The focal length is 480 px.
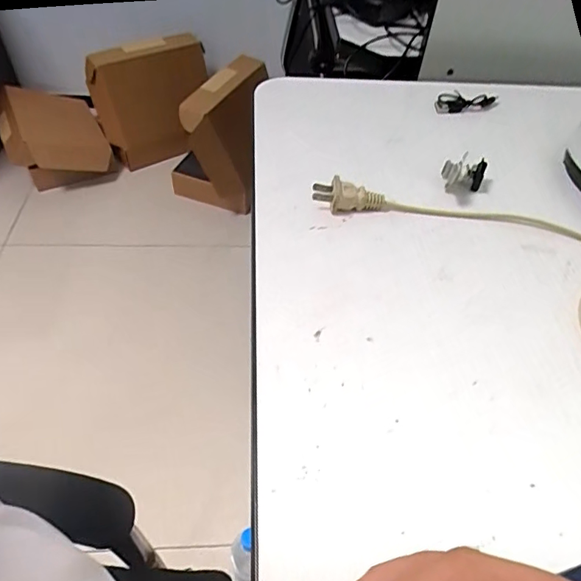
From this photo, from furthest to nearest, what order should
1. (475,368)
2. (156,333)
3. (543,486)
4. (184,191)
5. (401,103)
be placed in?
(156,333) > (184,191) > (401,103) > (475,368) > (543,486)

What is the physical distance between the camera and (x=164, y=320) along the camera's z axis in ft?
4.849

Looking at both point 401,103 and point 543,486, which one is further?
point 401,103

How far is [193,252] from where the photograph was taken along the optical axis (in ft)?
4.440

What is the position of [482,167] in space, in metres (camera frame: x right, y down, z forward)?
(0.160, -0.103, 0.399)

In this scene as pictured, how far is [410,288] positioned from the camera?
0.325m

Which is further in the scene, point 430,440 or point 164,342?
point 164,342

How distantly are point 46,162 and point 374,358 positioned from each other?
131.4cm

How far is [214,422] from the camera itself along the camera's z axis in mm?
1644

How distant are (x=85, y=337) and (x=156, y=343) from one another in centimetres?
21.7

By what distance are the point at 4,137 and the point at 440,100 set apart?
1.352 metres

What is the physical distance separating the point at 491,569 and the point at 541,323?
23.0cm

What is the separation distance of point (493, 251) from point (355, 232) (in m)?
0.105

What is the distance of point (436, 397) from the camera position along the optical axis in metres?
0.274

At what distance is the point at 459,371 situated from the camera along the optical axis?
0.940ft

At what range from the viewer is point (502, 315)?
12.51 inches

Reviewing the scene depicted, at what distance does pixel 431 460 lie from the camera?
253 mm

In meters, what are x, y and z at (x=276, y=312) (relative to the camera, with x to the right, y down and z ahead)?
(-0.009, 0.014, 0.307)

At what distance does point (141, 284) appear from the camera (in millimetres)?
1399

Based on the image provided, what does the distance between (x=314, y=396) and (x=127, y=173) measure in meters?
1.352

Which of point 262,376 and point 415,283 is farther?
point 415,283

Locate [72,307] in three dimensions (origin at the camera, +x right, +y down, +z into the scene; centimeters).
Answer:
(-65.5, 5.2, 144.0)

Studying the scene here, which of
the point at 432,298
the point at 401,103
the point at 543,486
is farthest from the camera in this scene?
the point at 401,103
